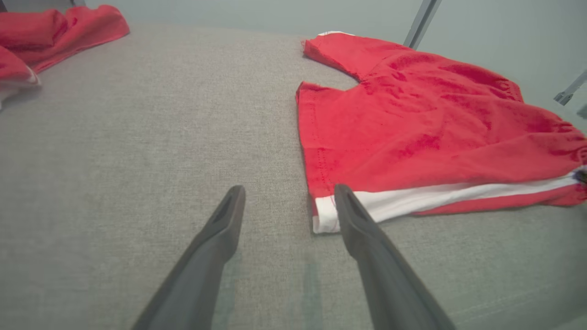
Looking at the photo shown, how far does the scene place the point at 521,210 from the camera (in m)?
0.197

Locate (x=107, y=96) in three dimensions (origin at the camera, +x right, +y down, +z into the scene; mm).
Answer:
(-159, -54, 191)

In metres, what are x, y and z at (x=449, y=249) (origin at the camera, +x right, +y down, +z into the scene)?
(0.116, 0.066, 0.163)

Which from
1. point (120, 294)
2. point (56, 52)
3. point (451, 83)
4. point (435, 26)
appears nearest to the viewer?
point (120, 294)

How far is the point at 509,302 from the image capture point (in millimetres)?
152

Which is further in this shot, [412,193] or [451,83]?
[451,83]

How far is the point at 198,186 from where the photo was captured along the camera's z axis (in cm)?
15.2

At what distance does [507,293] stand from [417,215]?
84 millimetres

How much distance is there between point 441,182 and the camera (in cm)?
18.0

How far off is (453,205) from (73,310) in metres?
0.253

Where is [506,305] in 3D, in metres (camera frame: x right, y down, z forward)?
(0.153, 0.104, 0.151)

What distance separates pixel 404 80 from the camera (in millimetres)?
285

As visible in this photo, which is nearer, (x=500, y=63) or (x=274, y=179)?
(x=274, y=179)

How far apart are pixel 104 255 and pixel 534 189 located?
1.108 feet

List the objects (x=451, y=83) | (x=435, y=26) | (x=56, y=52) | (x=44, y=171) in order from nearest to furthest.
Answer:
(x=44, y=171) → (x=56, y=52) → (x=451, y=83) → (x=435, y=26)

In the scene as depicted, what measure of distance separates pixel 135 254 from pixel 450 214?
22.1 cm

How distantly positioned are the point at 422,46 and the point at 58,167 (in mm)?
972

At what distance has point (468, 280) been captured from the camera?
15.4 cm

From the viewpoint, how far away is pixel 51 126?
0.530 feet

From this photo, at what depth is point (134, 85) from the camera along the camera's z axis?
0.675 ft

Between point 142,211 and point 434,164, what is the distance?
0.221 metres

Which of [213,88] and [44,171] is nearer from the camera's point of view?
[44,171]

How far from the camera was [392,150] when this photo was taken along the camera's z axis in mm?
193
